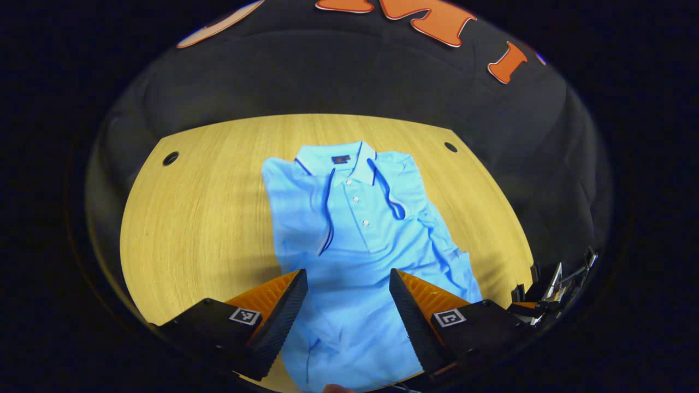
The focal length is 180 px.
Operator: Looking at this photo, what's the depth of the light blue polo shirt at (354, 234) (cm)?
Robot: 26.6cm
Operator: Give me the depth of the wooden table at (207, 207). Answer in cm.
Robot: 23.4cm
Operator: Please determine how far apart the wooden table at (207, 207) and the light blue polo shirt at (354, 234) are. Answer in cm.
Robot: 26.6cm
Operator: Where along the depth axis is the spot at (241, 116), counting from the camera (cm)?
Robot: 37.6cm
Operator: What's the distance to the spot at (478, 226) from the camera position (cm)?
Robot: 33.1cm
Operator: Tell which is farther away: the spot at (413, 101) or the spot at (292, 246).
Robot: the spot at (413, 101)
